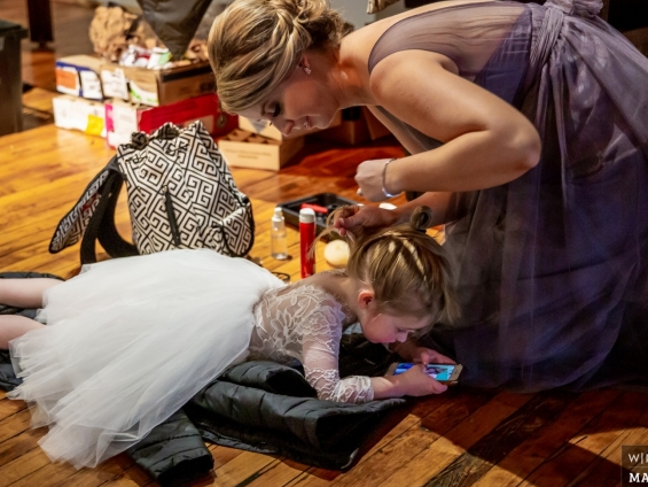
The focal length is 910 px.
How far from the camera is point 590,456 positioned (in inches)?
69.5

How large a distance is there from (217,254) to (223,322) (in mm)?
307

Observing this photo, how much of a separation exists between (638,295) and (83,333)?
115cm

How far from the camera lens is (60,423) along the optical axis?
177cm

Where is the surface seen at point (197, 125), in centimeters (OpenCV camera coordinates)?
(-36, -33, 258)

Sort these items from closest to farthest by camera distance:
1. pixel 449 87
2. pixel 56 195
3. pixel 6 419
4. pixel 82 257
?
1. pixel 449 87
2. pixel 6 419
3. pixel 82 257
4. pixel 56 195

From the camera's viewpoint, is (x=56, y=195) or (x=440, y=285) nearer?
(x=440, y=285)

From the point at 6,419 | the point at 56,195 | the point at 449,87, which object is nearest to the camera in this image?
the point at 449,87

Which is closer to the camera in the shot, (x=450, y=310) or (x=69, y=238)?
(x=450, y=310)

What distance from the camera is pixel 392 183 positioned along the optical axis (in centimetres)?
169

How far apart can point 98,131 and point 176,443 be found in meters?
2.18

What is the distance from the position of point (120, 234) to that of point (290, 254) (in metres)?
0.54

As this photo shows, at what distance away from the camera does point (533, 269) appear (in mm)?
1850

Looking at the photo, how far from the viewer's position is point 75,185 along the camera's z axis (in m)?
3.15

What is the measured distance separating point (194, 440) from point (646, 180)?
104 cm

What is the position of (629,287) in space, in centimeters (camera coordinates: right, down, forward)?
(63, 9, 189)

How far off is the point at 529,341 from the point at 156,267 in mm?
832

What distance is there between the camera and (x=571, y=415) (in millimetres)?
1894

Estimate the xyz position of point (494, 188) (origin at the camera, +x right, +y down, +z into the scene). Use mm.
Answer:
(344, -110, 1848)

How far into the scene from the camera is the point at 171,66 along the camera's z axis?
11.4 ft

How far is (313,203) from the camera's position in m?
2.94

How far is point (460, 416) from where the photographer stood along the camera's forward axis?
1906 mm

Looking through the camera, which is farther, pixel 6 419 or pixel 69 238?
pixel 69 238
